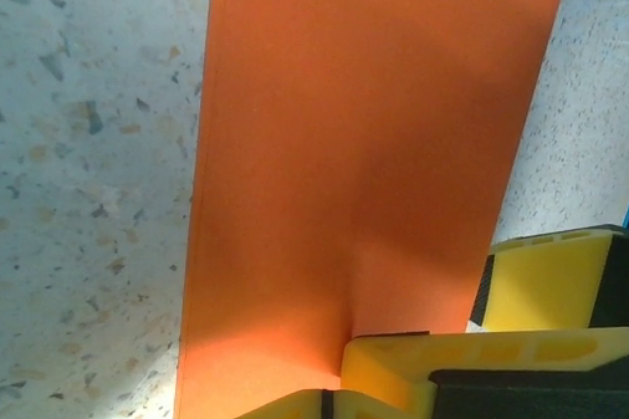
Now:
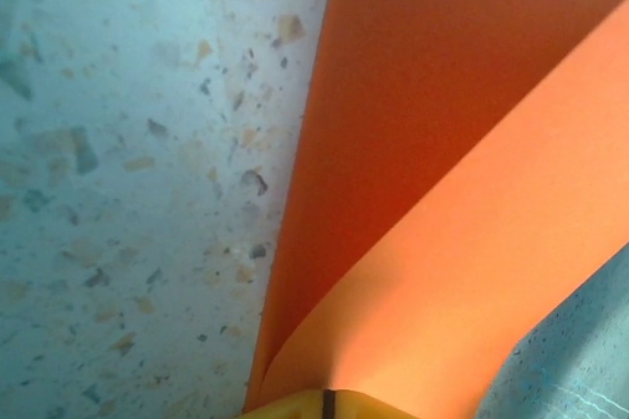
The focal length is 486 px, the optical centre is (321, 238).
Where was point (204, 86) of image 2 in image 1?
[174, 77]
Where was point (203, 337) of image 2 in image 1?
[173, 267]
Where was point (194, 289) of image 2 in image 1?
[167, 227]
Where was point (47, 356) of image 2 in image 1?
[63, 268]
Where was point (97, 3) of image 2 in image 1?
[105, 19]
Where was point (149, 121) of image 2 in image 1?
[137, 99]
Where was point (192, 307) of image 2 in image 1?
[165, 242]
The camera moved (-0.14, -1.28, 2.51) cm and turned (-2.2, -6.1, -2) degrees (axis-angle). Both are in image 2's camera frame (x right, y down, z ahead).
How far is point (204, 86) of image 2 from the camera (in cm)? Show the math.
Match in image 1: (174, 77)
Lens distortion: small
With the camera's turn undone = (174, 77) rotated by (2.2, 6.1, 2) degrees = (233, 56)
Shift in y = 56 - 86 = -30 px
Pixels from centre = 56 - 238 = -182 px
Depth = (focal length × move down - pixels from centre × move ahead) / shift = (486 × (-1.28) - (-182) × 2.51) / (-30) = (-622.08 - (-456.82)) / (-30) = -165.26 / (-30) = 5.5 cm
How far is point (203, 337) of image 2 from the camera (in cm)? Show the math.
Match in image 1: (173, 267)
Lens distortion: small
With the camera's turn undone = (173, 267) rotated by (2.2, 6.1, 2) degrees = (228, 244)
Shift in y = 244 - 337 = -93 px
Pixels from centre = 244 - 238 = 6 px
Depth = (focal length × move down - pixels from centre × move ahead) / shift = (486 × (-1.28) - 6 × 2.51) / (-93) = (-622.08 - 15.06) / (-93) = -637.14 / (-93) = 6.9 cm
